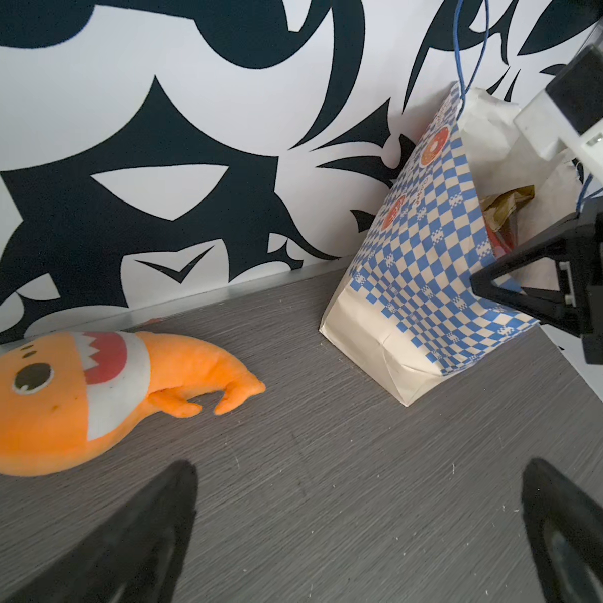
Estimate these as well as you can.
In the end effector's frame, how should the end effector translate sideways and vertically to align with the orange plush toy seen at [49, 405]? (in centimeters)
22.1 left / 9.2 down
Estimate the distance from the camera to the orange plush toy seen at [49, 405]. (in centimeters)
24.5
